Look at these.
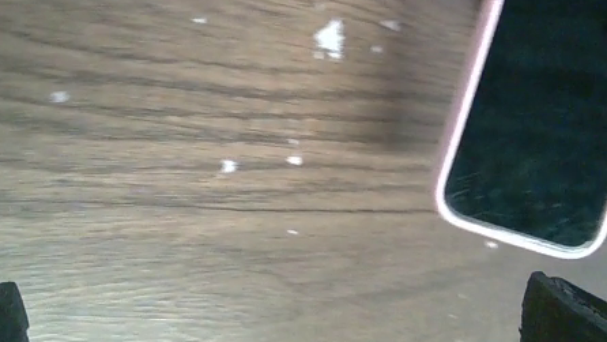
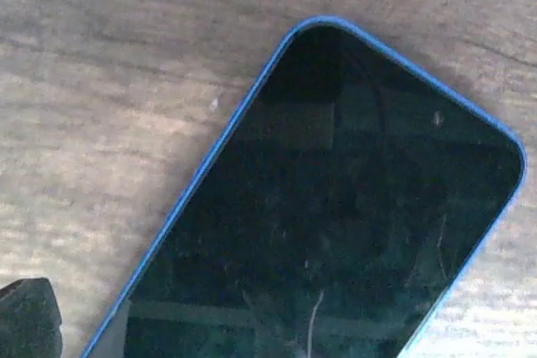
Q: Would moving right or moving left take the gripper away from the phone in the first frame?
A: left
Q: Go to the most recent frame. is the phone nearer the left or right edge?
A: right
